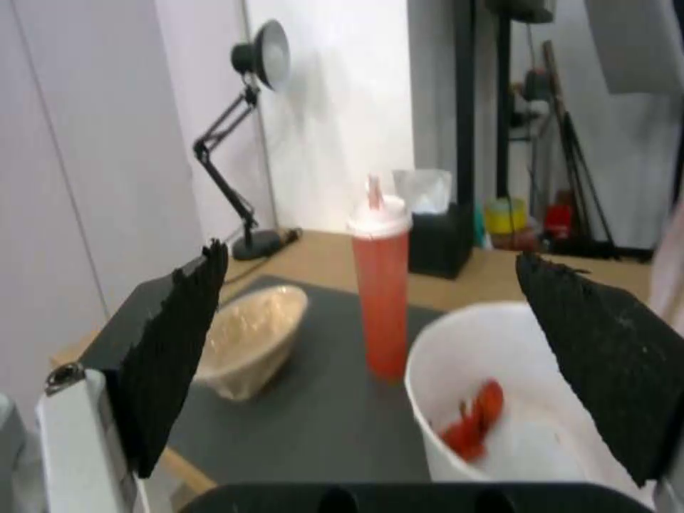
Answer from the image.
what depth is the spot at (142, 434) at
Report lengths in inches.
3.0in
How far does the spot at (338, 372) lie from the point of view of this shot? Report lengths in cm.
53.8cm
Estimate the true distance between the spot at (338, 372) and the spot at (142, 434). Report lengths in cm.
47.7cm
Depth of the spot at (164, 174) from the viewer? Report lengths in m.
1.277m
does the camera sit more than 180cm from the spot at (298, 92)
no
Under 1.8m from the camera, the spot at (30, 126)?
yes
